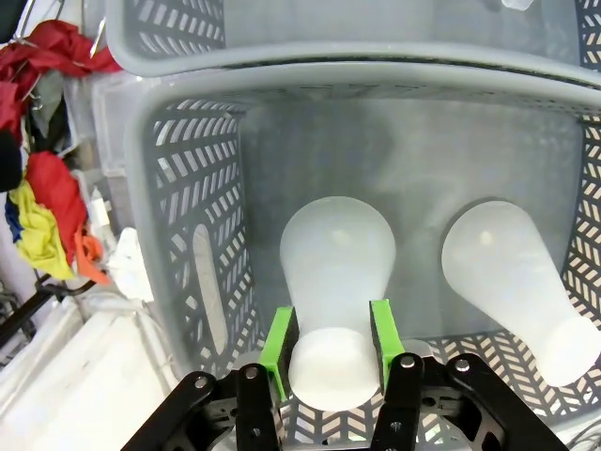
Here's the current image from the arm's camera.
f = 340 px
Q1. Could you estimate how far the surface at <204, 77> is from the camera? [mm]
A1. The camera is 107 millimeters from the surface at <204, 77>.

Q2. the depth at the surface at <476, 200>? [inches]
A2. Looks like 9.3 inches.

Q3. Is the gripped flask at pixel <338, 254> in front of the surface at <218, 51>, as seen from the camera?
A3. no

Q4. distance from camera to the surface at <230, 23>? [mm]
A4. About 204 millimeters from the camera.

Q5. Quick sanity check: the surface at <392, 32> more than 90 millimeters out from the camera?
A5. yes

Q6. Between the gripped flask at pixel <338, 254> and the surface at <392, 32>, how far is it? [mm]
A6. roughly 152 millimeters

